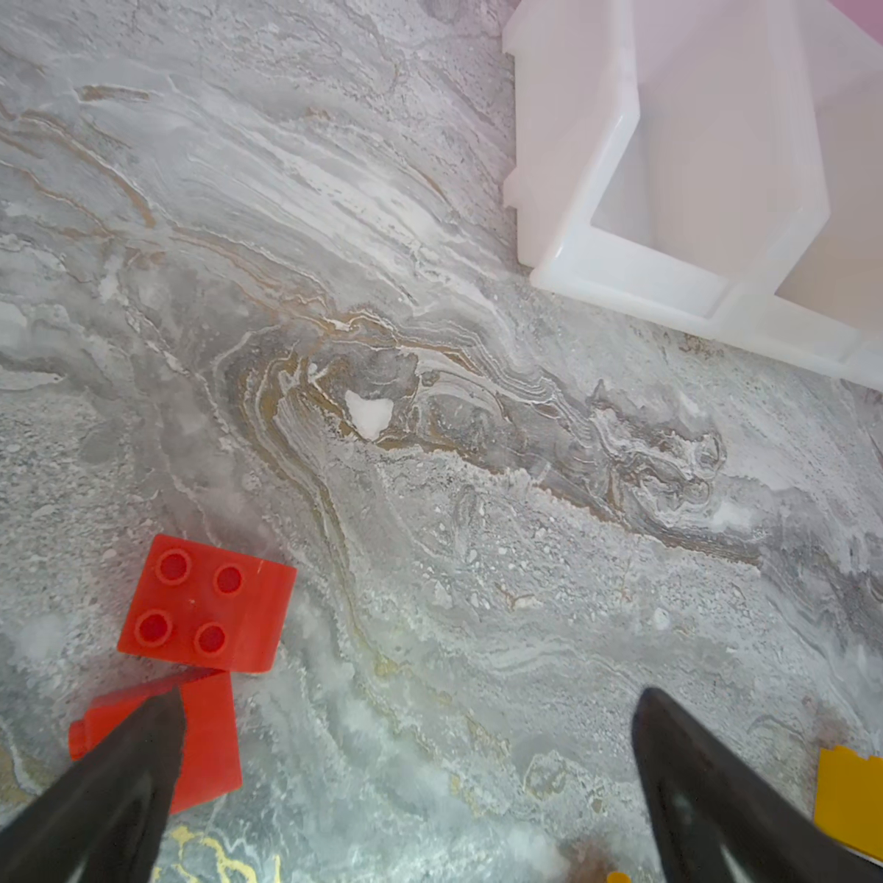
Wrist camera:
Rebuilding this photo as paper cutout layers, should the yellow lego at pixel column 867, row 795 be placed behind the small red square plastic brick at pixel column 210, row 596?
Yes.
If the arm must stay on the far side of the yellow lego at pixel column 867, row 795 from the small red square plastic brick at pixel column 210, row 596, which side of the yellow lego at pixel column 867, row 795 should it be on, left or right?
Right.
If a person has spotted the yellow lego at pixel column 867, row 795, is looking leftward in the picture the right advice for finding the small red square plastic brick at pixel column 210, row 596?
Yes.
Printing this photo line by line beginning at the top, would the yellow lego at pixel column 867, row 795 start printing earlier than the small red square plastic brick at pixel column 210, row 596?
No.
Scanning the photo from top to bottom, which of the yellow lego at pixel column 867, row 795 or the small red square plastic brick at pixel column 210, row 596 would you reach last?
The yellow lego.
